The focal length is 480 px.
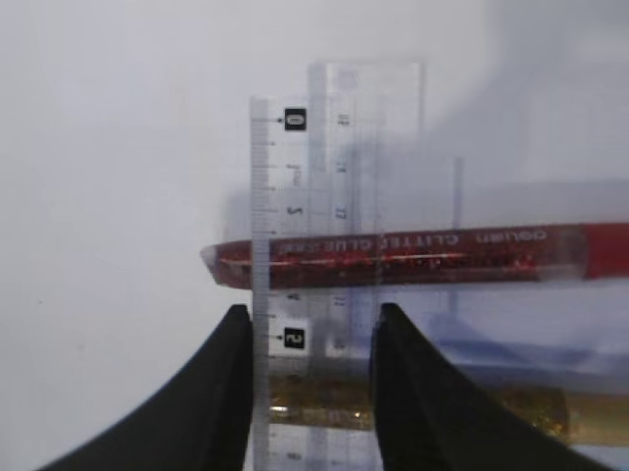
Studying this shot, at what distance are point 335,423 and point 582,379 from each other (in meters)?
0.068

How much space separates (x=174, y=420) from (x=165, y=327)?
0.090 meters

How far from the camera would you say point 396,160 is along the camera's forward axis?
13.1cm

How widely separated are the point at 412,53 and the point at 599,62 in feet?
0.145

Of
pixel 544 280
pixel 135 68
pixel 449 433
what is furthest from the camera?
pixel 135 68

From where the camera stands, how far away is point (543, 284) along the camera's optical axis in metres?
0.129

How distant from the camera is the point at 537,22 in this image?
0.387 feet

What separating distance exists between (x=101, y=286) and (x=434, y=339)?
0.106 m

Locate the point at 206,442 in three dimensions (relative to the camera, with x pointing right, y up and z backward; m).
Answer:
(-0.015, -0.030, -0.065)

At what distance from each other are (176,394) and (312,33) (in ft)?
0.314

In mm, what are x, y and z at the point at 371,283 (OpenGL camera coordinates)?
(14, -17, -126)

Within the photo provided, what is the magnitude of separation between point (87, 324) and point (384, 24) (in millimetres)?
132

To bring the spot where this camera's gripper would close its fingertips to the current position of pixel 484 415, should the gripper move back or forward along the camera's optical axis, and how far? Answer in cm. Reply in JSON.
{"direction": "back", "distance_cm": 4.9}

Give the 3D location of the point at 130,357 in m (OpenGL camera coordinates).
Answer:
(-0.062, -0.047, -0.161)

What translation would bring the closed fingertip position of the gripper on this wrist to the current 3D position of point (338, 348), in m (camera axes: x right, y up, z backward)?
(0.007, -0.009, -0.006)

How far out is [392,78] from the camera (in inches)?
5.01

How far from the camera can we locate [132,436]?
6.7 centimetres

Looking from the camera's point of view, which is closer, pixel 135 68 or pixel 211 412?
pixel 211 412

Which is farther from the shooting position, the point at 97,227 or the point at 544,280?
the point at 97,227

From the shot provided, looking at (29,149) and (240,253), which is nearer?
(240,253)

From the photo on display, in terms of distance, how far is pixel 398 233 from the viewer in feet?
0.422

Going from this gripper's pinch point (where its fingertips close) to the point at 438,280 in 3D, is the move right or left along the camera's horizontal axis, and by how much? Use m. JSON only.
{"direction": "right", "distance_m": 0.033}

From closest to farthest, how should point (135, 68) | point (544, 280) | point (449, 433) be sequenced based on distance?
point (449, 433) → point (544, 280) → point (135, 68)

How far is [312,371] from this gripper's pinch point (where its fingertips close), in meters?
0.016

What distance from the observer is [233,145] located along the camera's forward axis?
0.459ft

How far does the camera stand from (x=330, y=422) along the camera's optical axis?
0.127 metres

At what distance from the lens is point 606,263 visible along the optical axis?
117mm
